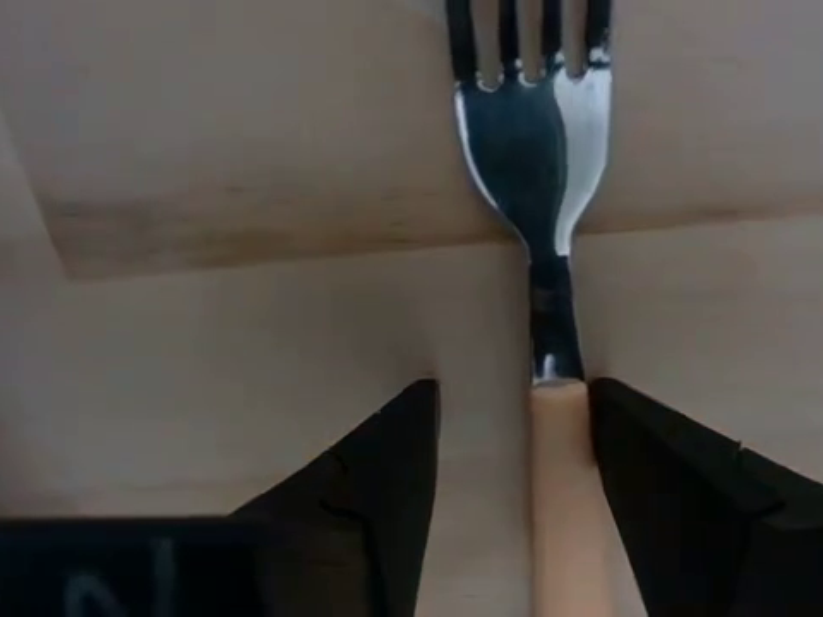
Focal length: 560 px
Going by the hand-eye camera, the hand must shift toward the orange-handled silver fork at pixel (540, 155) up.
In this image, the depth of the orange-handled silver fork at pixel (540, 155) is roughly 8.6 cm.
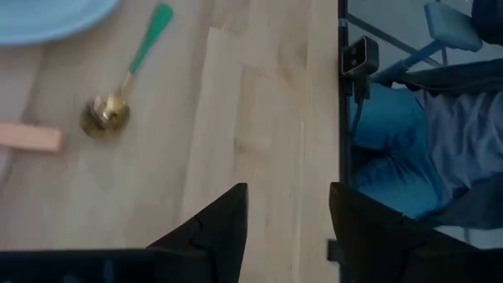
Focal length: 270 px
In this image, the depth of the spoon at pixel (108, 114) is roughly 23.5 cm.
